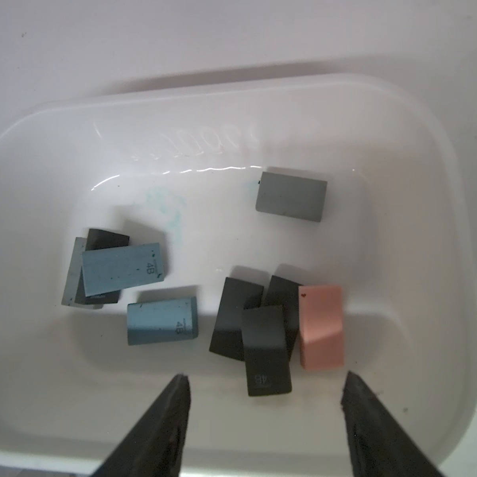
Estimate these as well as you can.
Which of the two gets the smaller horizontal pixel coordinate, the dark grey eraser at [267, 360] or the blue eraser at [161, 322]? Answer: The blue eraser
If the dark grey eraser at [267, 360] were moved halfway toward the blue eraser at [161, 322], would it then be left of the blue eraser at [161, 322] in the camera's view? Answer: No
